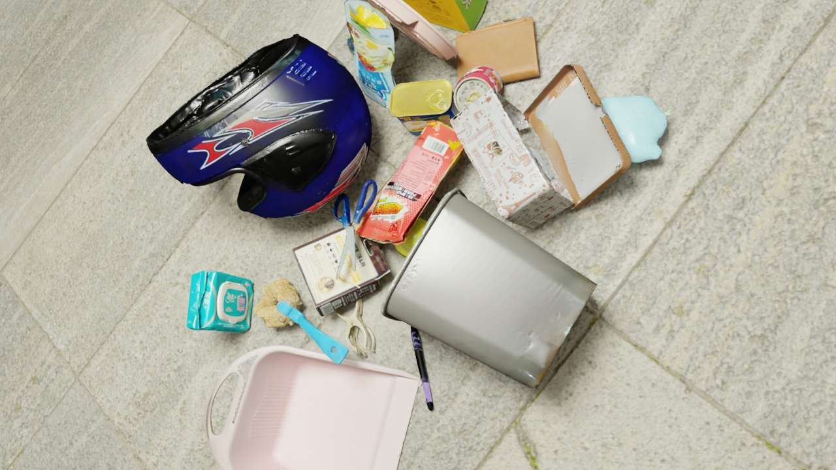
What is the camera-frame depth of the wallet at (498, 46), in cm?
97.3
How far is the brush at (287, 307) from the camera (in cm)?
92.1
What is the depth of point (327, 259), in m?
0.918
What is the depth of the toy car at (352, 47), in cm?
106.0
